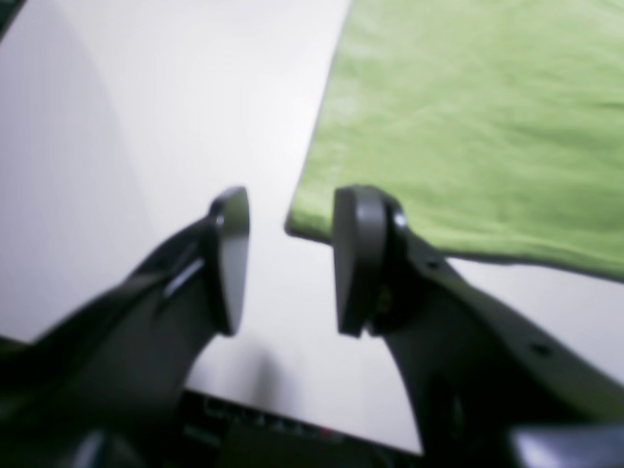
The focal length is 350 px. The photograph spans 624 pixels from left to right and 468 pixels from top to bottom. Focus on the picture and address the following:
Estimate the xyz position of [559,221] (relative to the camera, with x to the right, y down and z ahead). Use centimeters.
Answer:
(12.6, -0.6, 18.5)

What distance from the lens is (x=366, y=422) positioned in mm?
154

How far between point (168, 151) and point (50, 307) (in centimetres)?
9.3

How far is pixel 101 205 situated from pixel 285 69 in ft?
0.401

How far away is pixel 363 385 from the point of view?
15.7cm

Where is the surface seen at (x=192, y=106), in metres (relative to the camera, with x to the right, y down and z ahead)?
(-0.065, -0.069, 0.189)

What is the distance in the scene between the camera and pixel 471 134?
0.193 m

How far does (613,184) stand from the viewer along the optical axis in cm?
19.5

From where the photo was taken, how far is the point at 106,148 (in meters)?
0.180

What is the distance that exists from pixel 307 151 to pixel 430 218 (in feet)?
0.233

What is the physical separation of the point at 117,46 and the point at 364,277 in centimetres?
20.3

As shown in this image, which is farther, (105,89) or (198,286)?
(105,89)

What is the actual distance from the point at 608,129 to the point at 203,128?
0.224m

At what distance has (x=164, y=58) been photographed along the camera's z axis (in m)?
0.197

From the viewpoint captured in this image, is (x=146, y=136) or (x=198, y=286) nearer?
(x=198, y=286)

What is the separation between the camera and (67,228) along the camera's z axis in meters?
0.168

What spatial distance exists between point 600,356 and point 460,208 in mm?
95

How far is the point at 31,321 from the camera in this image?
156mm

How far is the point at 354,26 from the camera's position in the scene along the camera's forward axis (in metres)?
0.208

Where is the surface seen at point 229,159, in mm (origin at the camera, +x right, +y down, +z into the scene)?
(-43, -38, 181)
